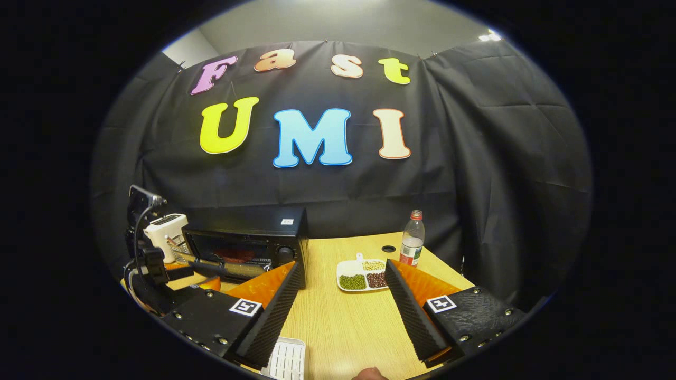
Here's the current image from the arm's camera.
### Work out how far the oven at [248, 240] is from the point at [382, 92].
about 35.3 inches

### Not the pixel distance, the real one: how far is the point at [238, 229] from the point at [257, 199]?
about 14.5 inches

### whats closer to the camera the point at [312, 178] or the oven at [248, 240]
the oven at [248, 240]

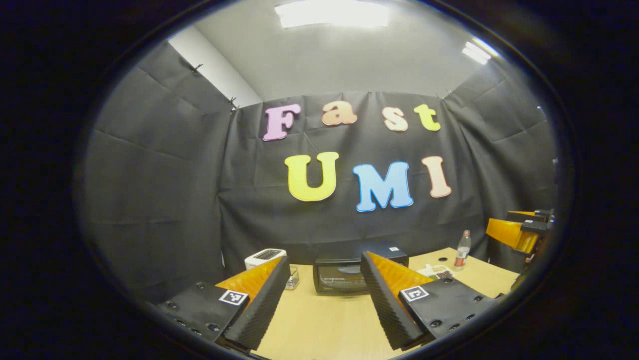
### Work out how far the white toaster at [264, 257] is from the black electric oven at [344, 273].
about 14.9 inches

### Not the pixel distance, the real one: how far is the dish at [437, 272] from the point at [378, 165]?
about 32.1 inches

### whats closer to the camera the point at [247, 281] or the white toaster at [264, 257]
the point at [247, 281]

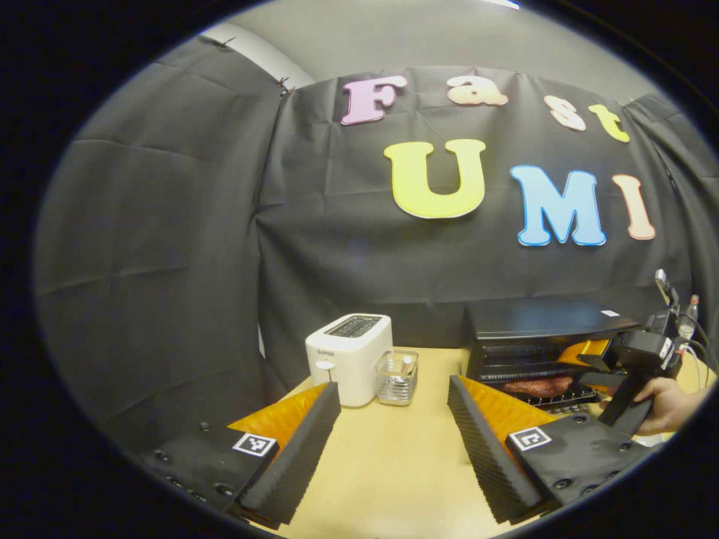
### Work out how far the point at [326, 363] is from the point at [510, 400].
about 14.6 inches

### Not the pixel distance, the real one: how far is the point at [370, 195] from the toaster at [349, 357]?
about 24.0 inches

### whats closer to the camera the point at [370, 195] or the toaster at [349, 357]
the toaster at [349, 357]

